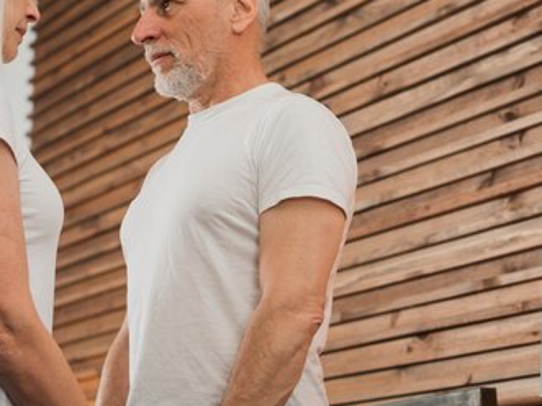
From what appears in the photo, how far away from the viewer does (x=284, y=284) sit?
1.83m

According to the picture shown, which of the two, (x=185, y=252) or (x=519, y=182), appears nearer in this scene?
(x=185, y=252)

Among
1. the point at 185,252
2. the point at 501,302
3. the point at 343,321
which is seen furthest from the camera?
the point at 343,321

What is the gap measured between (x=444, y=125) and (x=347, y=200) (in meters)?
1.60

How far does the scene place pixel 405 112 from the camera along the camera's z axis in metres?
3.61

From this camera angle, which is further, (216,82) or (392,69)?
(392,69)

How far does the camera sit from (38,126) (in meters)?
5.67

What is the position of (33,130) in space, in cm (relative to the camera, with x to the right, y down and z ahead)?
(-98, -30, 570)

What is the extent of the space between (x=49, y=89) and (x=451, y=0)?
8.30ft

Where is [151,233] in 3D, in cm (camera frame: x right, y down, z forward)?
(-18, 4, 202)

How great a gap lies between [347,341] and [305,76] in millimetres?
850

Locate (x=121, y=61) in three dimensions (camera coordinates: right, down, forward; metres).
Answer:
(-0.55, -0.52, 5.11)

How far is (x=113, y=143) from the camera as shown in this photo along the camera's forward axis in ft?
16.5

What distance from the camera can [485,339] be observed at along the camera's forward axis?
3212mm

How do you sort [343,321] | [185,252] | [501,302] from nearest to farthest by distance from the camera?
1. [185,252]
2. [501,302]
3. [343,321]

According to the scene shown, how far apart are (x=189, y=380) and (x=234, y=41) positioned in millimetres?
588

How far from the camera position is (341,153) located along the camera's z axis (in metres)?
1.93

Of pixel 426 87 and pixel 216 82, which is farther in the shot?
pixel 426 87

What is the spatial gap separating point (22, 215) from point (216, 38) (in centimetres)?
62

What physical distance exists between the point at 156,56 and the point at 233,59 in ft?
0.40

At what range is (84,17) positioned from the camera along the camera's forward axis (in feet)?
17.9

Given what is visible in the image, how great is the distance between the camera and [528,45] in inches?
128

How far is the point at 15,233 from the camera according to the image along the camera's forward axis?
161 centimetres
